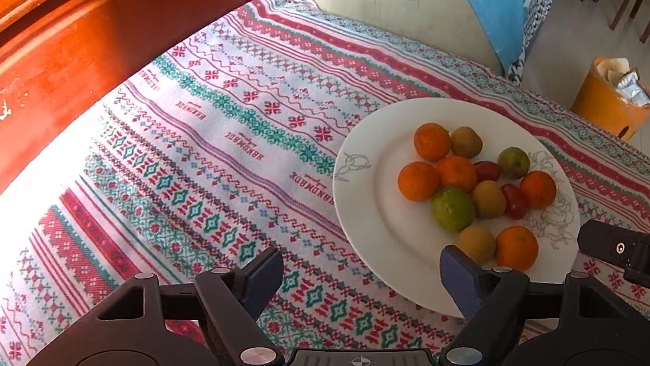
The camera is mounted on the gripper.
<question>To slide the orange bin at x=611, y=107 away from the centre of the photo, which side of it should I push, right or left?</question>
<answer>Left.</answer>
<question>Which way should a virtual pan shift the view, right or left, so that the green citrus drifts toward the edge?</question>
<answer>Left.</answer>
